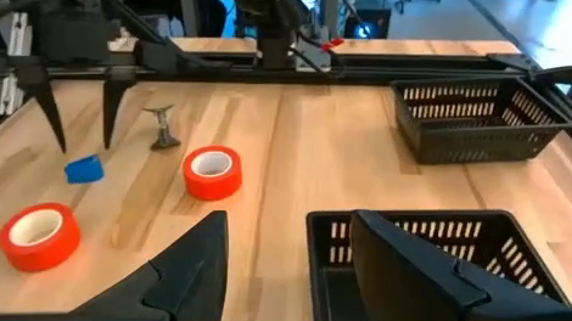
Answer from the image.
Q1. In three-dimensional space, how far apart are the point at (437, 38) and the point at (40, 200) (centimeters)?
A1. 297.6

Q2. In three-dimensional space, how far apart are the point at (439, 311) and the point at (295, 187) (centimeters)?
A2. 34.7

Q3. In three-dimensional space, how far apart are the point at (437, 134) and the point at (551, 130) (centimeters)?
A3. 11.5

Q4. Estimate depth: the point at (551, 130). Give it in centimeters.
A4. 41.2

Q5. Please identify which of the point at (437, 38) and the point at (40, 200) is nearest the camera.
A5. point at (40, 200)

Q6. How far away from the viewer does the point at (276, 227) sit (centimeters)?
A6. 36.8

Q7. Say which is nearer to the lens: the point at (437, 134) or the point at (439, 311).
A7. point at (439, 311)

